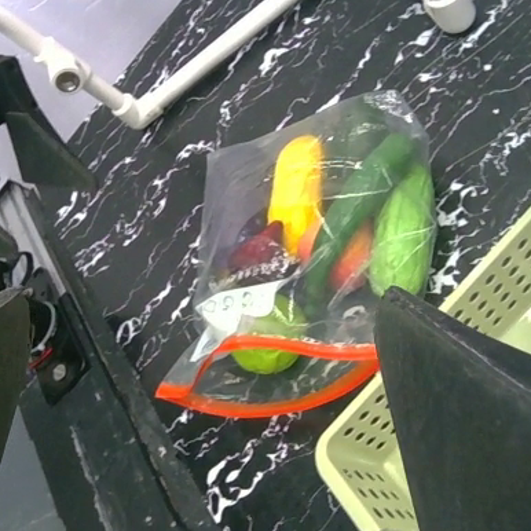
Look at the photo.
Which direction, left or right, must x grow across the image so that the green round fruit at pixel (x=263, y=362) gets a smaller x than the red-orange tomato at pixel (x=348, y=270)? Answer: Right
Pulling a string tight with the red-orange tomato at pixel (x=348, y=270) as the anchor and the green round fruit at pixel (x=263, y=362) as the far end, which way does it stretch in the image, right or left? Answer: Left
